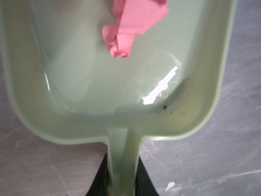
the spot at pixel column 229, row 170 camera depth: 13.1 cm.
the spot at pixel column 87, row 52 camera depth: 7.4 cm.
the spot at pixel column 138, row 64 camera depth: 8.1 cm.
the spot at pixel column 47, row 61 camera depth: 7.1 cm.
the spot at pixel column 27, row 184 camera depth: 9.9 cm.
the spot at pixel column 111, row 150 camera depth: 7.0 cm.
